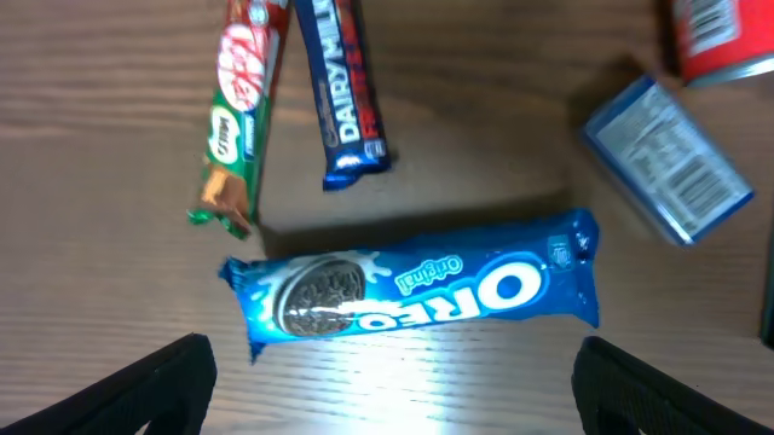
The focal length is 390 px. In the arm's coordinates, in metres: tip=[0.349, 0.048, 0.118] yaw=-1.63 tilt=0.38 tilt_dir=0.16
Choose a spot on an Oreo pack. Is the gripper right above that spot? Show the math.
Oreo pack: at (416, 290)
Going straight down, the gripper lands at: (404, 274)
Gap right in the image ~ 0.006 m
Gap up in the image ~ -0.008 m
Image right, in the arm's axes = (cos(yaw), sin(yaw)) = (cos(-1.63), sin(-1.63)) = (-0.059, -0.998)
Image up, in the arm's axes = (-sin(yaw), cos(yaw)) = (0.998, -0.059)
Move = gap right * image right + gap up * image up = 0.006 * (-0.059, -0.998) + (-0.008) * (0.998, -0.059) = (-0.008, -0.006) m
Target = tip + move = (0.349, 0.048) + (-0.008, -0.006) = (0.341, 0.042) m
Distance to move = sqrt((-0.008)**2 + (-0.006)**2) = 0.010 m
Lined up (within 0.02 m)? 0.010 < 0.02, so yes
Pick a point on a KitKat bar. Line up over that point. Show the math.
KitKat bar: at (240, 109)
Going straight down, the gripper lands at: (404, 274)
Gap right in the image ~ -0.087 m
Gap up in the image ~ 0.080 m
Image right, in the arm's axes = (cos(yaw), sin(yaw)) = (cos(-1.63), sin(-1.63)) = (-0.059, -0.998)
Image up, in the arm's axes = (-sin(yaw), cos(yaw)) = (0.998, -0.059)
Move = gap right * image right + gap up * image up = -0.087 * (-0.059, -0.998) + 0.080 * (0.998, -0.059) = (0.085, 0.082) m
Target = tip + move = (0.349, 0.048) + (0.085, 0.082) = (0.434, 0.130) m
Distance to move = sqrt(0.085**2 + 0.082**2) = 0.118 m
Already lined up (within 0.02 m)? 0.118 >= 0.02, so no
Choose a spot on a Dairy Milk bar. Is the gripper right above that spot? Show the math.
Dairy Milk bar: at (351, 90)
Going straight down, the gripper lands at: (404, 274)
Gap right in the image ~ -0.028 m
Gap up in the image ~ 0.088 m
Image right, in the arm's axes = (cos(yaw), sin(yaw)) = (cos(-1.63), sin(-1.63)) = (-0.059, -0.998)
Image up, in the arm's axes = (-sin(yaw), cos(yaw)) = (0.998, -0.059)
Move = gap right * image right + gap up * image up = -0.028 * (-0.059, -0.998) + 0.088 * (0.998, -0.059) = (0.089, 0.023) m
Target = tip + move = (0.349, 0.048) + (0.089, 0.023) = (0.438, 0.071) m
Distance to move = sqrt(0.089**2 + 0.023**2) = 0.092 m
Lined up (within 0.02 m)? 0.092 >= 0.02, so no
